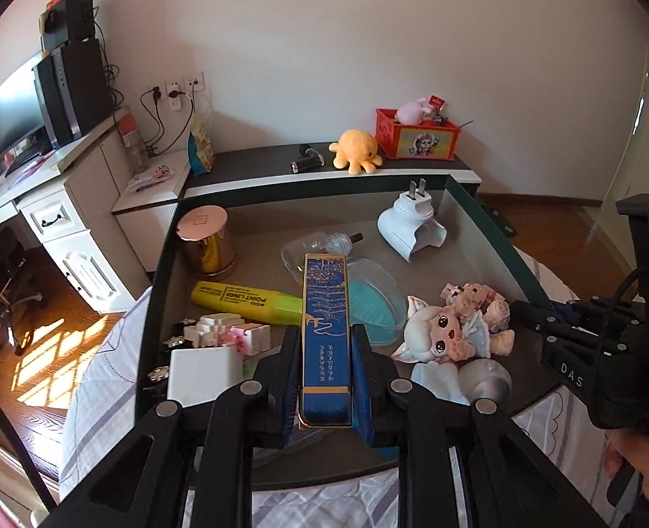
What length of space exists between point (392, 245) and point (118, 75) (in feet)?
4.216

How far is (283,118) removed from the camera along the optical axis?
1.066 meters

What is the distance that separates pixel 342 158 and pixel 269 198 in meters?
0.802

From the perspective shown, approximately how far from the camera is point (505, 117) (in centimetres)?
117.1

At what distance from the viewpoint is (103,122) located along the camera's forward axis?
70.7cm

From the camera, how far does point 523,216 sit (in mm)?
1531

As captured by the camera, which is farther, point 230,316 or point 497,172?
point 497,172

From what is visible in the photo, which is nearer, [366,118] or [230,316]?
[230,316]

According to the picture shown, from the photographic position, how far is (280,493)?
0.417 feet

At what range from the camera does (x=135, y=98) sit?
823 millimetres

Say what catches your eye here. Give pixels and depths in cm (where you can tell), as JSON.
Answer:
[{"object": "white charger block", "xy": [204, 378], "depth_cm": 12.5}, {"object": "clear blue-lined dish", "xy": [374, 303]}, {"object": "copper tin", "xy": [205, 244], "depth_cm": 20.9}, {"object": "box", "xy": [487, 230], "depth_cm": 22.4}, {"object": "yellow highlighter", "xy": [242, 301], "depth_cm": 20.6}]

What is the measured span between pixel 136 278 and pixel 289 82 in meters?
1.020

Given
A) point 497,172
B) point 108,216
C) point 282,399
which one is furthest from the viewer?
point 497,172

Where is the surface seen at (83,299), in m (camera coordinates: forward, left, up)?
(1.017, 1.222, -0.186)

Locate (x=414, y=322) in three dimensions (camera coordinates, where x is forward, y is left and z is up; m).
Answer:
(0.175, -0.060, -0.039)

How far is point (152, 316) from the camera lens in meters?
0.152

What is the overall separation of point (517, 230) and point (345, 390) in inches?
70.61

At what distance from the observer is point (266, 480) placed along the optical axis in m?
0.129
